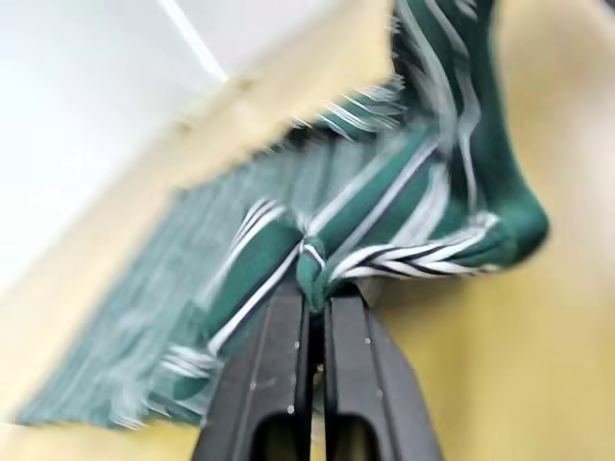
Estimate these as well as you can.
Pixel [371, 400] lies at roughly 2.2 in from the camera.
The depth of pixel [471, 146] is 5.4 in.
Depth-wise, pixel [525, 206] exceeds pixel [235, 437] by 2.6 in.
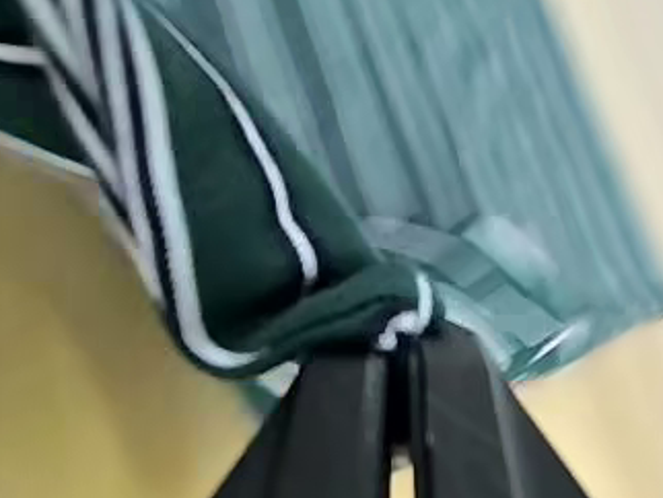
Pixel [320, 346] lies at roughly 3.3 in from the camera.
The depth of pixel [437, 466] is 2.5 in.
Depth-wise, pixel [190, 328] exceeds pixel [476, 490] by 1.4 in.
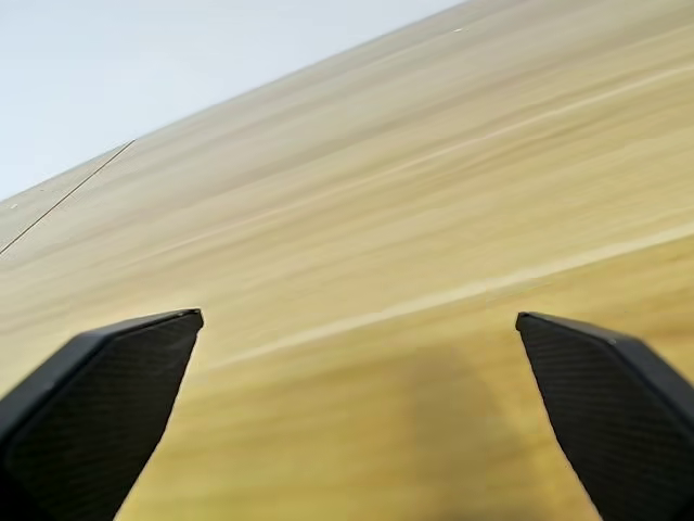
Pixel [132, 216] lies at roughly 12.2 in from the camera.
The depth of pixel [47, 46] is 16.9 in.
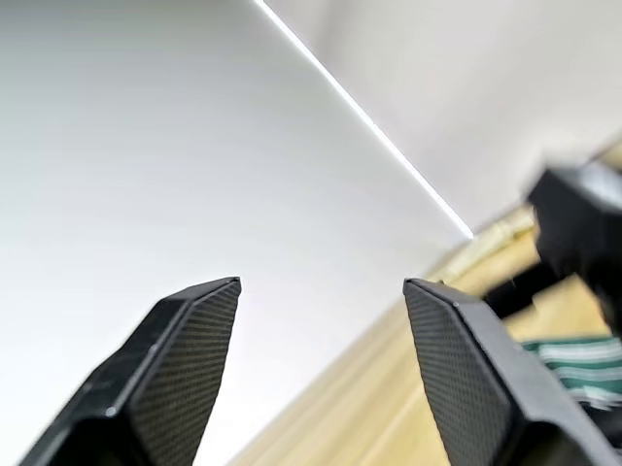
Pixel [220, 350] lies at roughly 3.4 in from the camera.
The depth of pixel [564, 269] is 6.8 in.
